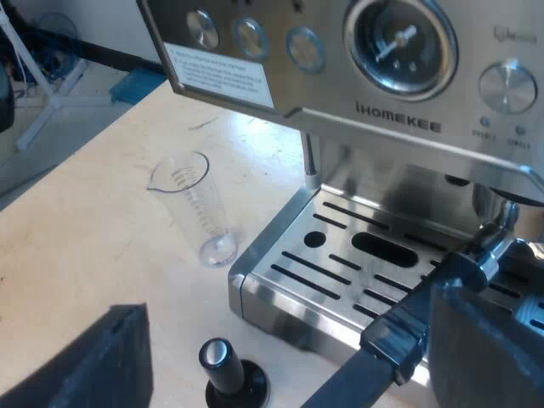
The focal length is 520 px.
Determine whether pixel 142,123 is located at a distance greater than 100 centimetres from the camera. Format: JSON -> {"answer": false}
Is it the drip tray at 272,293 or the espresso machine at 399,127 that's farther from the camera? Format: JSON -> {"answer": "drip tray"}
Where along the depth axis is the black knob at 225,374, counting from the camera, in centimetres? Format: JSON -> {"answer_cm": 37.0}
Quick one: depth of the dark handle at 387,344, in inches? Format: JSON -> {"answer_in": 10.2}
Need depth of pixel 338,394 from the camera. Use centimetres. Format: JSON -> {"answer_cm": 24.4}
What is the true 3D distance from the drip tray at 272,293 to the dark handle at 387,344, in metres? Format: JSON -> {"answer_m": 0.162}
